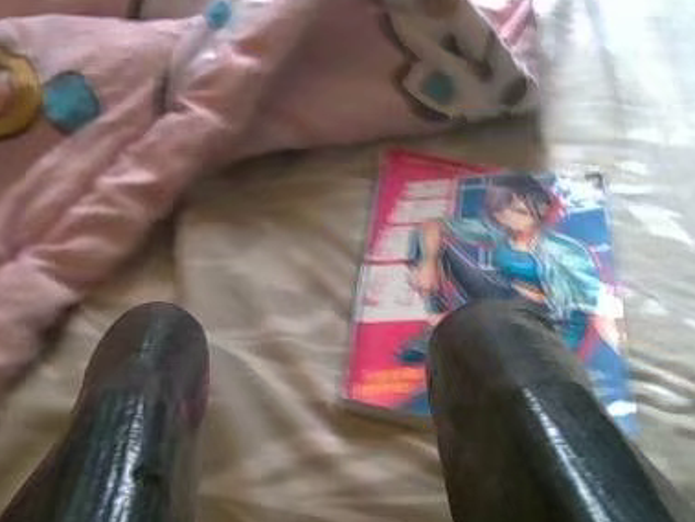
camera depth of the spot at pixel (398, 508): 15 in
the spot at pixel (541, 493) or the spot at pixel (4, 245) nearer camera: the spot at pixel (541, 493)
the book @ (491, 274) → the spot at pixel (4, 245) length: 11 in
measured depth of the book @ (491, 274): 18 in
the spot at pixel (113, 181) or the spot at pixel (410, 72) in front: the spot at pixel (113, 181)
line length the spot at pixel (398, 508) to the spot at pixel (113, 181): 10 in
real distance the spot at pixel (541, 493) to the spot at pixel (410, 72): 19 in
